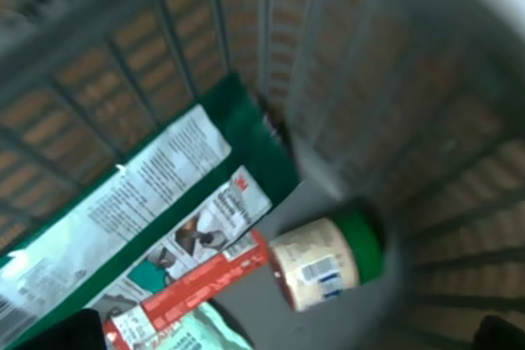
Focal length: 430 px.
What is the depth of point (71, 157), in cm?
28.0
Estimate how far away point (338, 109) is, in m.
0.348
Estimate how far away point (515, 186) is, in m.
0.255
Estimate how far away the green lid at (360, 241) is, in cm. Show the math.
True size ≈ 6.3 cm
Opposite edges: (346, 210), (377, 277)
Size in pixels = √((377 − 346)² + (277 − 210)²) = 74 px
Distance from the camera = focal length × true size / size in pixels = 430 × 6.3 / 74 = 36.6 cm
